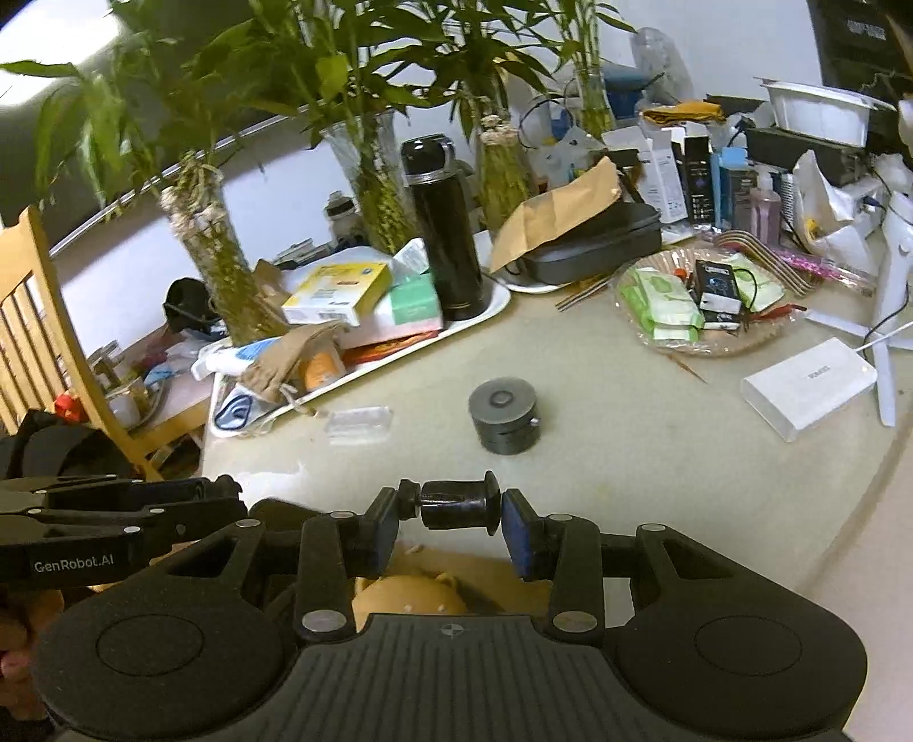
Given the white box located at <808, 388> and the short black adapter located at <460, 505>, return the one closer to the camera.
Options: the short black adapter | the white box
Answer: the short black adapter
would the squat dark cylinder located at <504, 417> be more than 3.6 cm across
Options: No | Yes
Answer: Yes
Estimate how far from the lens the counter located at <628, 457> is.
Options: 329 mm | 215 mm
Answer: 329 mm
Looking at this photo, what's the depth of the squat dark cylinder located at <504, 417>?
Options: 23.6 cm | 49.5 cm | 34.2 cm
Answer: 34.2 cm
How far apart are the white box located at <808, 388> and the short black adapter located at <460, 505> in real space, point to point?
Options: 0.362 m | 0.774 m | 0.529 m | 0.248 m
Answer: 0.362 m
